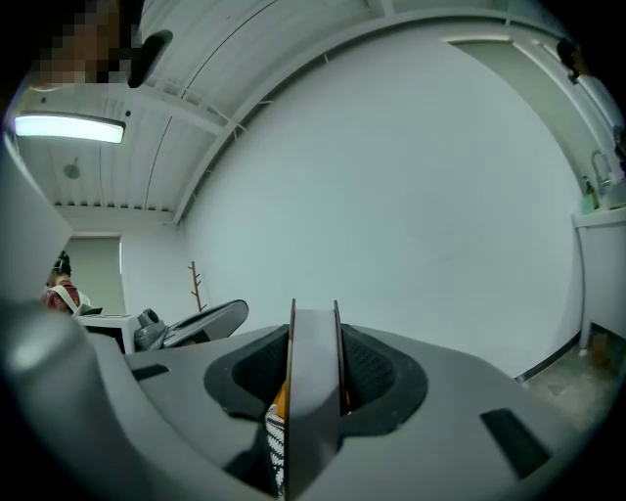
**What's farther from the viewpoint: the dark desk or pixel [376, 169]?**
Not in view.

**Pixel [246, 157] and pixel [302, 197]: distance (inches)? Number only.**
32.3

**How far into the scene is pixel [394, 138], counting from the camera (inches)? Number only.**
24.1

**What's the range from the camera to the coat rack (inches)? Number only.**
56.0

